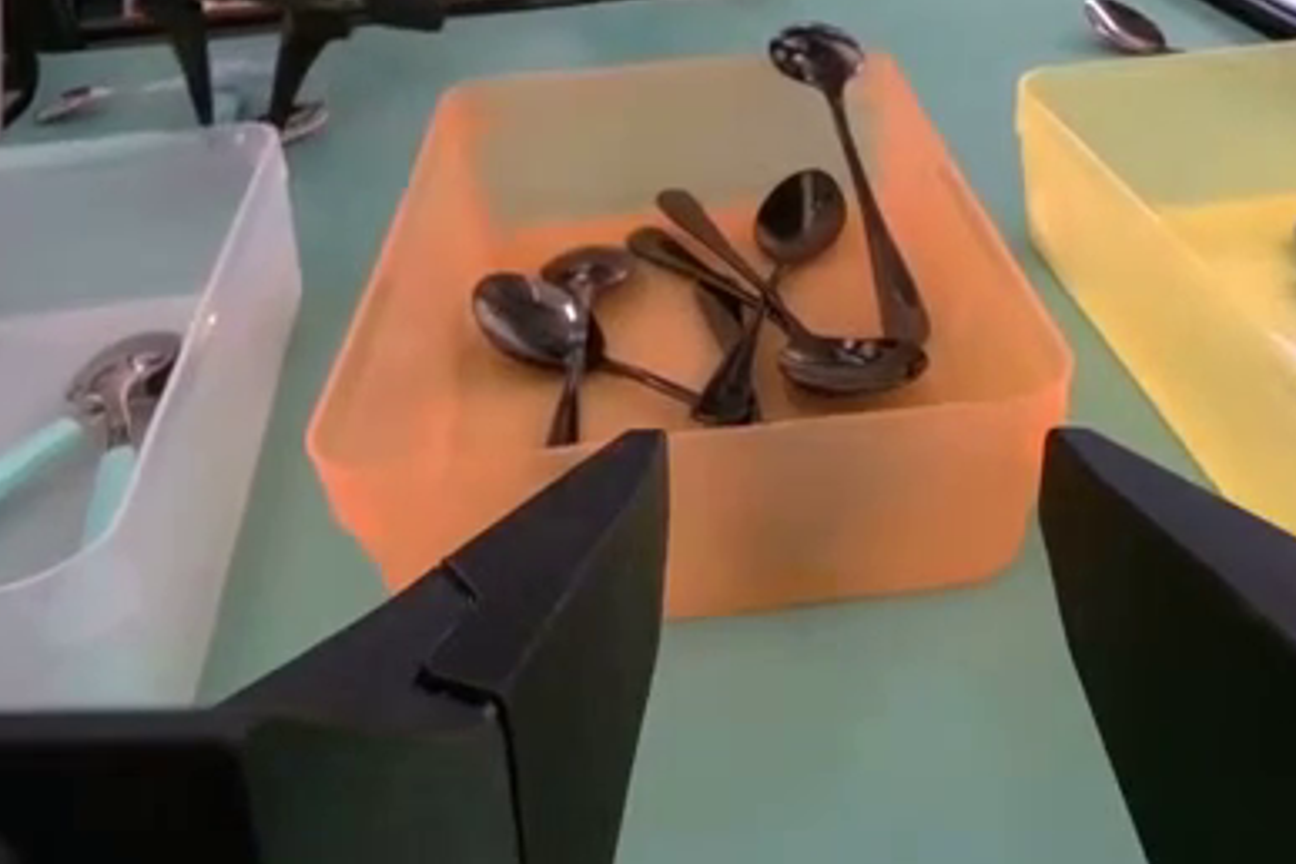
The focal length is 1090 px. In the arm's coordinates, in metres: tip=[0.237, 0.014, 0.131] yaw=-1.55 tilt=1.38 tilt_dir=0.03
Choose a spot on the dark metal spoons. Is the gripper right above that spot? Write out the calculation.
Dark metal spoons: at (714, 309)
Spot straight below the gripper: below the picture
Error right in the picture ≈ -0.043 m
Error up in the picture ≈ 0.278 m
Picture right, in the arm's axes = (cos(yaw), sin(yaw)) = (cos(-1.55), sin(-1.55)) = (0.021, -1.000)
Picture up, in the arm's axes = (-sin(yaw), cos(yaw)) = (1.000, 0.021)
Move = error right · picture right + error up · picture up = -0.043 · (0.021, -1.000) + 0.278 · (1.000, 0.021) = (0.277, 0.049) m
Target = tip + move = (0.237, 0.014) + (0.277, 0.049) = (0.514, 0.063) m
Length of the move = √(0.277² + 0.049²) = 0.281 m
Lined up (within 0.02 m)? 0.281 ≥ 0.02, so no
